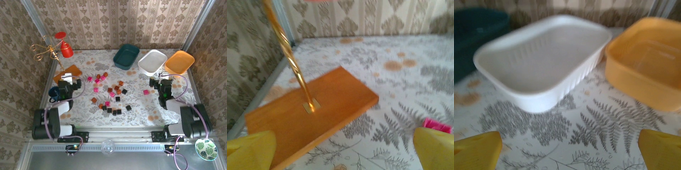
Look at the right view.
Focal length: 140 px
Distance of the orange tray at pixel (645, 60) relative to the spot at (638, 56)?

Roughly 0.021 m

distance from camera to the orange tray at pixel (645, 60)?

Roughly 0.330 m

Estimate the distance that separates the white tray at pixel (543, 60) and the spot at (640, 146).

Roughly 0.266 m

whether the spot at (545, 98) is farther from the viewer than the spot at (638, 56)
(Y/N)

N

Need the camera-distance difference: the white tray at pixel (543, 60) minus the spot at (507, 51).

Roughly 0.042 m

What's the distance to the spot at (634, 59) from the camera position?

Roughly 0.332 m

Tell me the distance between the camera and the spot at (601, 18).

Roughly 0.442 m

